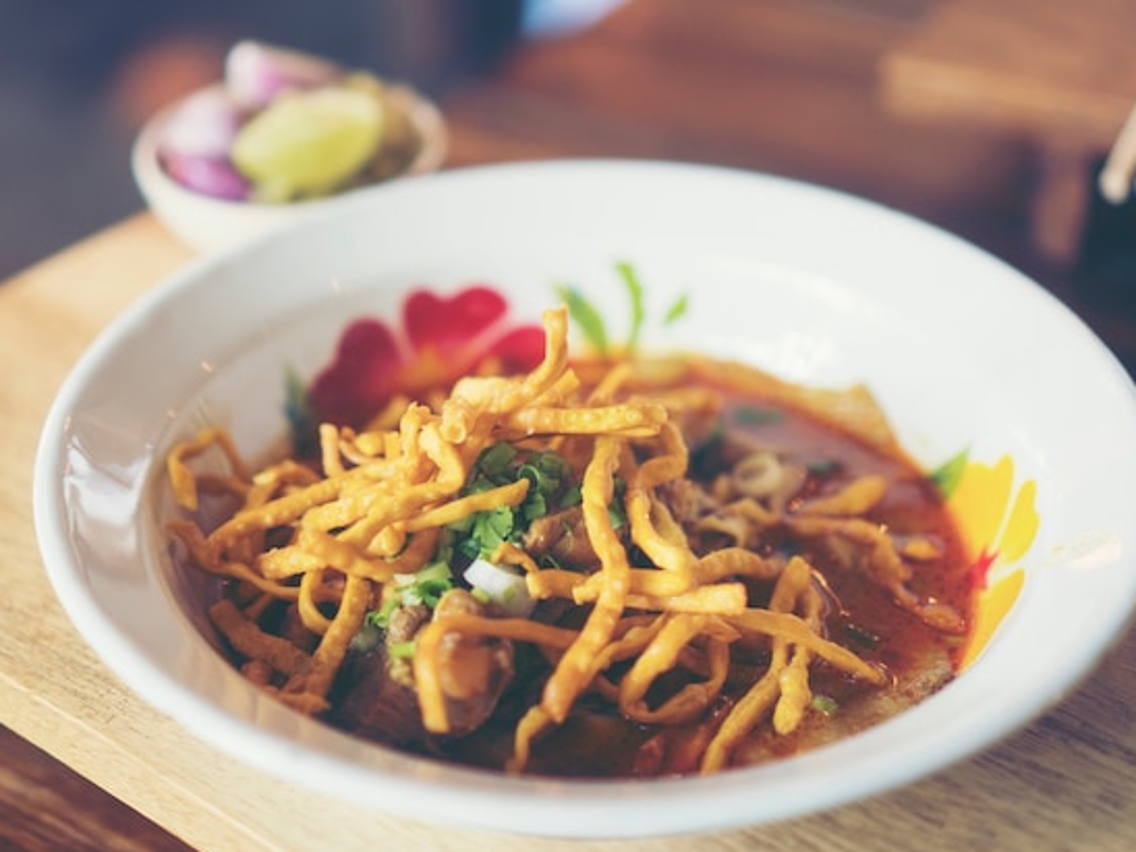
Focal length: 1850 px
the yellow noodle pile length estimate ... 13.0 cm
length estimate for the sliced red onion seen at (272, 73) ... 3.0 cm
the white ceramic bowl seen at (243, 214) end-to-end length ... 7.5 cm
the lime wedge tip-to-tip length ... 3.9 cm
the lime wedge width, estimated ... 2.6 cm
